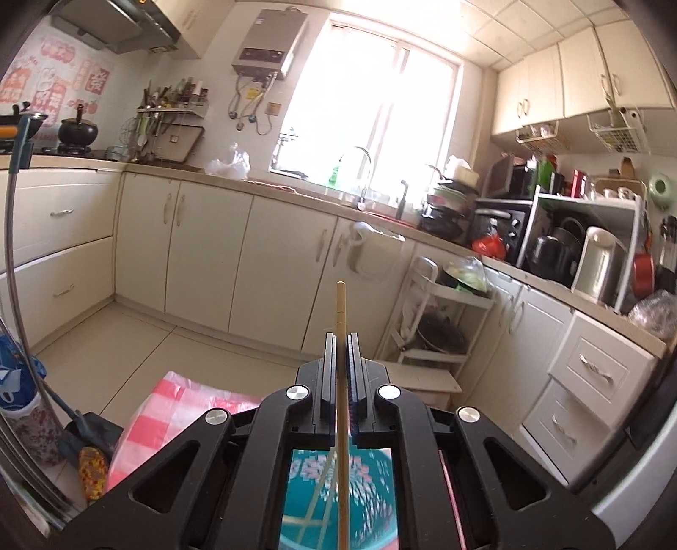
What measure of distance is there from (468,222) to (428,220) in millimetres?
317

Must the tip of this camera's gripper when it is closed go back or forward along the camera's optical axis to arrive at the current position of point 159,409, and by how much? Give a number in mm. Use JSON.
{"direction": "forward", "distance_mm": 166}

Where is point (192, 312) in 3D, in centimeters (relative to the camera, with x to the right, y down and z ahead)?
(-71.7, 18.7, 114.4)

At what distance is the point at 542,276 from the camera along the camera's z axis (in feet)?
3.027

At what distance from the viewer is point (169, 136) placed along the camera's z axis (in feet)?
3.986

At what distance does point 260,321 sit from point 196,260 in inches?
16.39

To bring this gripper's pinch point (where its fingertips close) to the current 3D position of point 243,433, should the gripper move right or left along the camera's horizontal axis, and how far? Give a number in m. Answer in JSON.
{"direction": "left", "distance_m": 0.028}

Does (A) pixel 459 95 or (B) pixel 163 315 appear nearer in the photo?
(B) pixel 163 315

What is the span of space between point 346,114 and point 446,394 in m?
1.680

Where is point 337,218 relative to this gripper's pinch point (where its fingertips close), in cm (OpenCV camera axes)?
(0.0, -27.1, 95.0)

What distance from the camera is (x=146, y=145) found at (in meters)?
1.187

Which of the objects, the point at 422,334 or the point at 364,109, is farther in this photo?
the point at 364,109

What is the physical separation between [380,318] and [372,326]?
0.051 m

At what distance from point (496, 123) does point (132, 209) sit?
7.660 feet

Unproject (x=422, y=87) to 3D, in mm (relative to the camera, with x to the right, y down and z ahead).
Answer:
(634, -1387, 1485)

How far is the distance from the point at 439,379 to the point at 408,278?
0.463m

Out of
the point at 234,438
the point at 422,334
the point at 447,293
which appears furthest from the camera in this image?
the point at 422,334

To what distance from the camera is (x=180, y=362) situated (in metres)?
0.953

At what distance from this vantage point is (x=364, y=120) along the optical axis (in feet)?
4.952

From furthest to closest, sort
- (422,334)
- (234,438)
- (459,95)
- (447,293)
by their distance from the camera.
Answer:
(459,95)
(422,334)
(447,293)
(234,438)

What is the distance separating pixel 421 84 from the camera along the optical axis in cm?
147.8

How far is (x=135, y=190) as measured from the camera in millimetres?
940

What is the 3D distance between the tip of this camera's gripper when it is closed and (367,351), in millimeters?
1201

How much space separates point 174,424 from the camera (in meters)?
0.286

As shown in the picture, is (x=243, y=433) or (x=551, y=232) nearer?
(x=243, y=433)

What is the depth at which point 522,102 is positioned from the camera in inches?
42.61

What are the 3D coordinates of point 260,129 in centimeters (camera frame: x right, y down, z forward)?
(-47.6, -90.9, 140.0)
